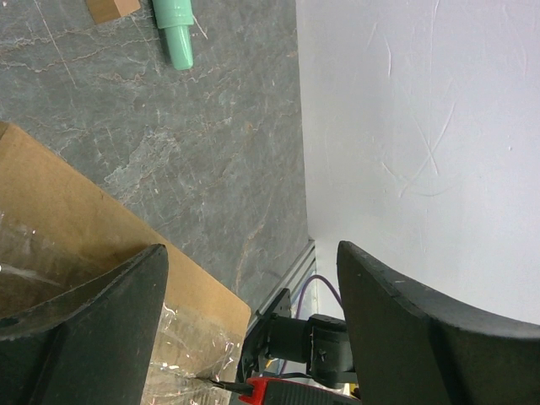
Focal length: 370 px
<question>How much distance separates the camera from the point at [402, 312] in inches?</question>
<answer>3.3</answer>
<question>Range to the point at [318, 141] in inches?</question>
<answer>30.0</answer>
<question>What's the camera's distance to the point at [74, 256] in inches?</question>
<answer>4.3</answer>
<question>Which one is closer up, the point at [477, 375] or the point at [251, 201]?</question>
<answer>point at [477, 375]</answer>
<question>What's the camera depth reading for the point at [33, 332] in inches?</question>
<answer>2.4</answer>
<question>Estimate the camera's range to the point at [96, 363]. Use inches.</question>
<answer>3.2</answer>
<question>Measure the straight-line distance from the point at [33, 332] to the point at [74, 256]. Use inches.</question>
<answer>2.1</answer>
